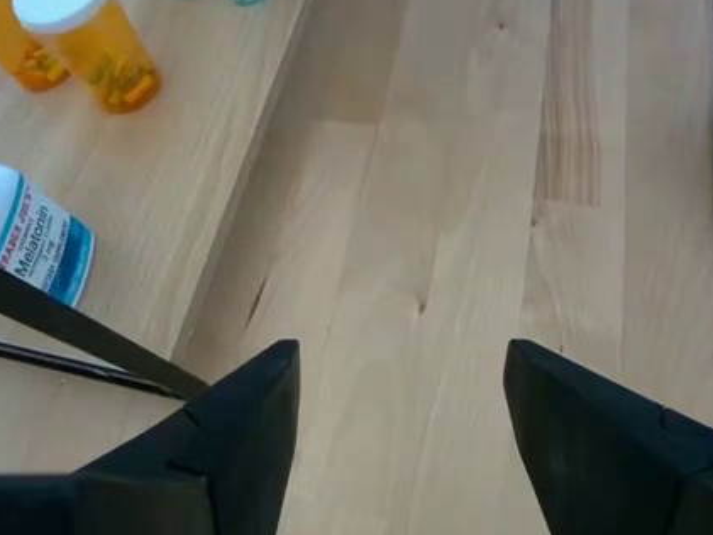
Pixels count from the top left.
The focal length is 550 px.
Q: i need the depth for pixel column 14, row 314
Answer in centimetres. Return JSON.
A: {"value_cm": 15.3}
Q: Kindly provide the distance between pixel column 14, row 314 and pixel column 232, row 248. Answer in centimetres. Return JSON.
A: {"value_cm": 16.4}
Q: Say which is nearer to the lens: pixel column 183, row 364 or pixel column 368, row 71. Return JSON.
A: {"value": "pixel column 183, row 364"}
